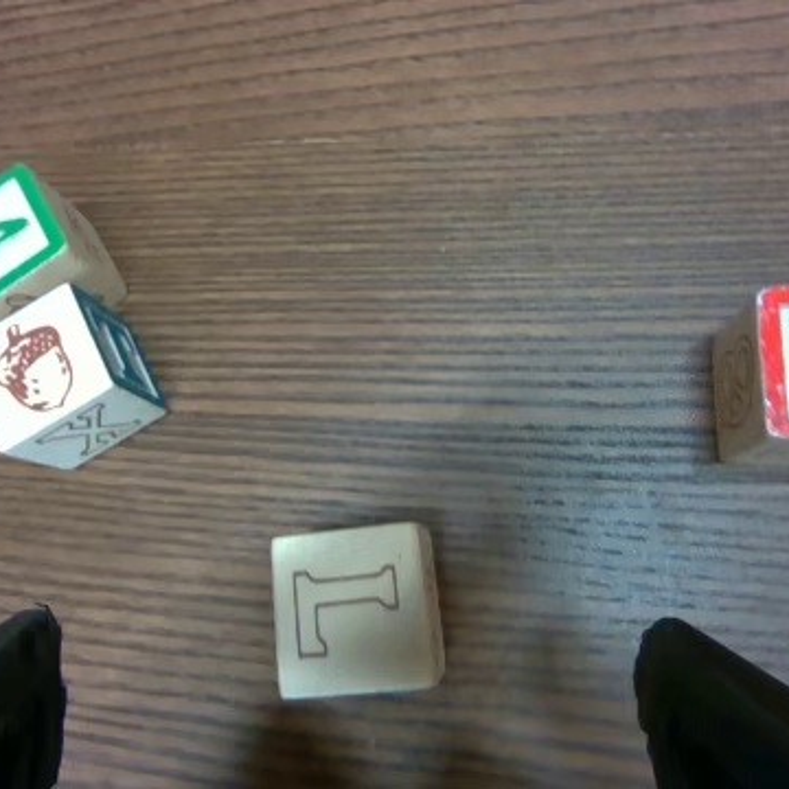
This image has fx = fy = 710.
Question: Which way should the camera pan to bring the red turtle drawing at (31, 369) to the middle of the frame: left or right?
Answer: left

Question: If the red turtle drawing tows the cube at (358, 621) behind it, which way is the pair heading in the image, right or left?
Answer: left

